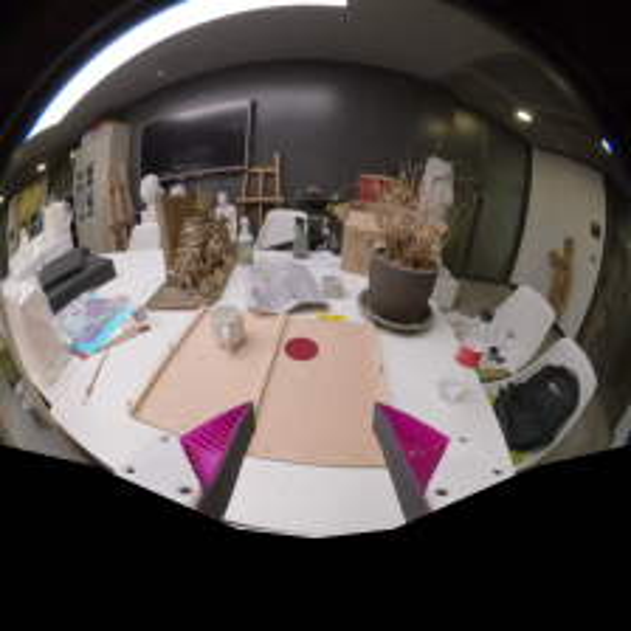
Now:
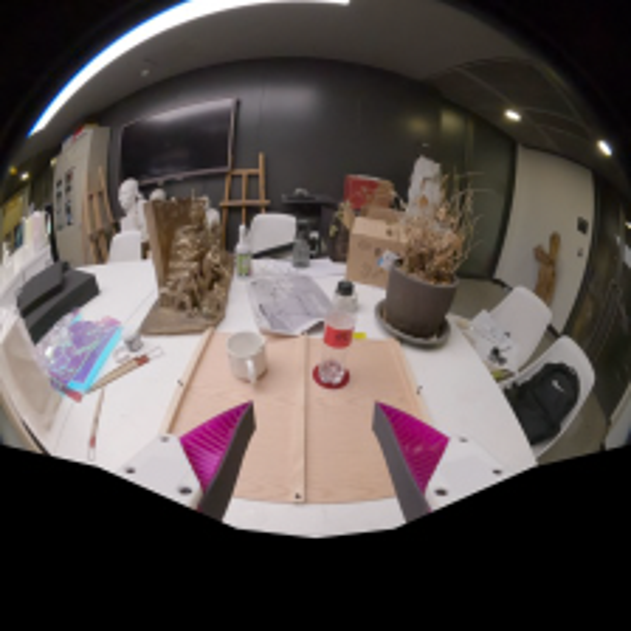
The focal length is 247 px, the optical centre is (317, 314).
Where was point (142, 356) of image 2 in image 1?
[144, 325]
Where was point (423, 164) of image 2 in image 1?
[434, 164]
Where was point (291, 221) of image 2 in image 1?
[302, 217]
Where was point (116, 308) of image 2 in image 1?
[129, 288]
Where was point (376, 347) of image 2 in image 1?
[351, 329]
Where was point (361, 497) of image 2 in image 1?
[300, 458]
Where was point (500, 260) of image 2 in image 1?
[516, 263]
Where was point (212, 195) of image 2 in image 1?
[229, 192]
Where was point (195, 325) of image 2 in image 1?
[193, 301]
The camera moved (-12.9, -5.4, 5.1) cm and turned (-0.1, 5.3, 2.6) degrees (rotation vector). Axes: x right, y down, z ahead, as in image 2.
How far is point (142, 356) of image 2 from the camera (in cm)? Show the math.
In image 1: (144, 325)
Lens distortion: too large to triangulate
Depth ≈ 54.5 cm
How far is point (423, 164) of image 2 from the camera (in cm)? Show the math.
In image 1: (434, 164)
Lens distortion: too large to triangulate
Depth ≈ 184.3 cm
